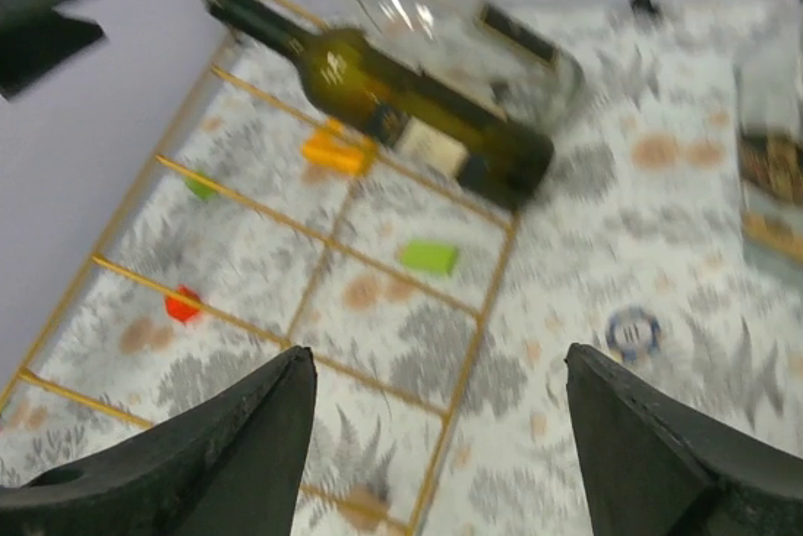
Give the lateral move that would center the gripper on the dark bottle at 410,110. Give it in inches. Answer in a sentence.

The side-to-side move that centers the gripper on the dark bottle at 410,110 is 1.0 inches left.

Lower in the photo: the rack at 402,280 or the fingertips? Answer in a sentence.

The fingertips are lower in the photo.

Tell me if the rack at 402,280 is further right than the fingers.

no

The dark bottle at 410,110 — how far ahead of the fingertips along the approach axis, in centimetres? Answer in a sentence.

Along where the gripper points, the separation between its tips and the dark bottle at 410,110 is 33.1 centimetres.

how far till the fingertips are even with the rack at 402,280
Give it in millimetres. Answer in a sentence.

Ignoring sideways offset, the rack at 402,280 is ahead of the fingertips along the approach axis by 289 millimetres.

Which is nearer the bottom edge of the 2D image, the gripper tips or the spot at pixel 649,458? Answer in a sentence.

The spot at pixel 649,458 is closer to the bottom edge than the gripper tips.

